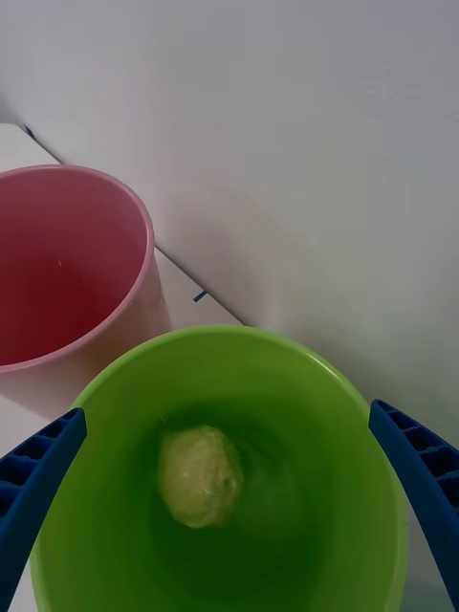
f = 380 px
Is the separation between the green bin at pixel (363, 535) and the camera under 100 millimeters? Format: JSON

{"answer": false}

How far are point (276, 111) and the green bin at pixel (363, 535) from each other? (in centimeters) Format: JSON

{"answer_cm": 24.0}

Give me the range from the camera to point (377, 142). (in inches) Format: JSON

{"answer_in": 7.6}

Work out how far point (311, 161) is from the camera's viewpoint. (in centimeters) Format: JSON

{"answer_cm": 23.2}

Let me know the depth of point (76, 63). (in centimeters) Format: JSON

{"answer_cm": 37.9}

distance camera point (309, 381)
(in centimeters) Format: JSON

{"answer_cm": 21.2}

